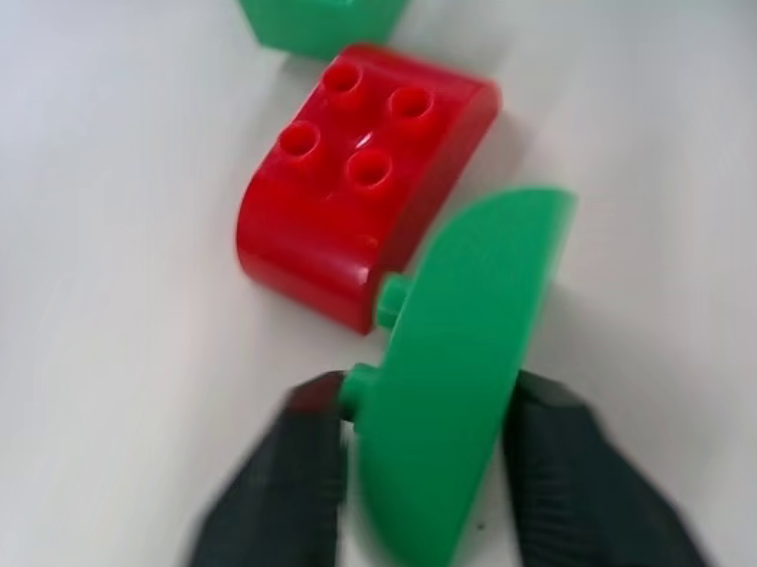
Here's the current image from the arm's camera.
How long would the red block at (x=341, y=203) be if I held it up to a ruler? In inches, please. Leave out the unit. 2.1
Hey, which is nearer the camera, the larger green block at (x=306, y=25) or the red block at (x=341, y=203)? red block
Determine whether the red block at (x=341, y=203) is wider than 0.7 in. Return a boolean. true
